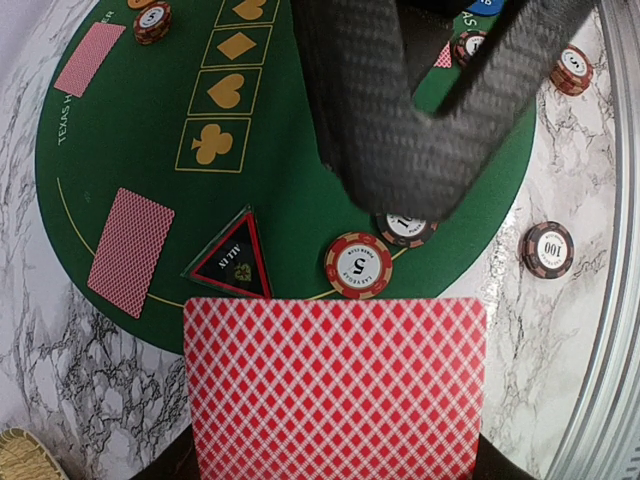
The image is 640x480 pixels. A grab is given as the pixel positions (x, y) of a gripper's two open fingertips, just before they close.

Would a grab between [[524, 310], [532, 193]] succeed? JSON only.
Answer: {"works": false, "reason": "slips"}

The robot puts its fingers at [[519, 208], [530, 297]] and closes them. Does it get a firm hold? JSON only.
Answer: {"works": false, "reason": "slips"}

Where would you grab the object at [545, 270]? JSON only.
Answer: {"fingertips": [[541, 207], [550, 293]]}

